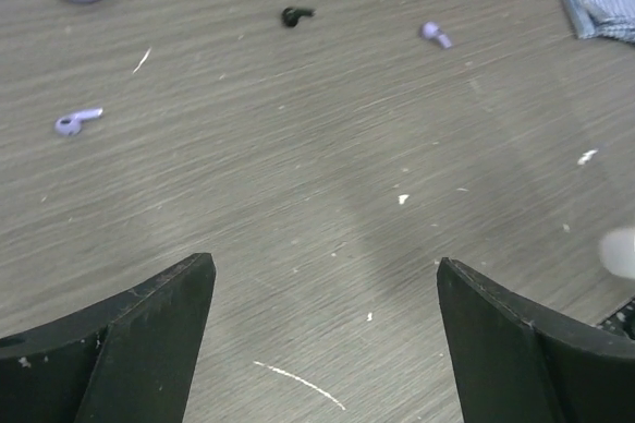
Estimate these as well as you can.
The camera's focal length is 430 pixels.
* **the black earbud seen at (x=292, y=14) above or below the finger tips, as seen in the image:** Above.
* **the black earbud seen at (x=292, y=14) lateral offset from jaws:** Left by 3.2 centimeters.
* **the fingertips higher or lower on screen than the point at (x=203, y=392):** Higher.
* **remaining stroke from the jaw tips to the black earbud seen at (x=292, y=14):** 29.1 centimeters.
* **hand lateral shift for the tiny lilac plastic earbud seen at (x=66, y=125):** Left by 18.2 centimeters.
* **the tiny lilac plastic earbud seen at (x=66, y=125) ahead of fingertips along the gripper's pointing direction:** 15.3 centimeters.
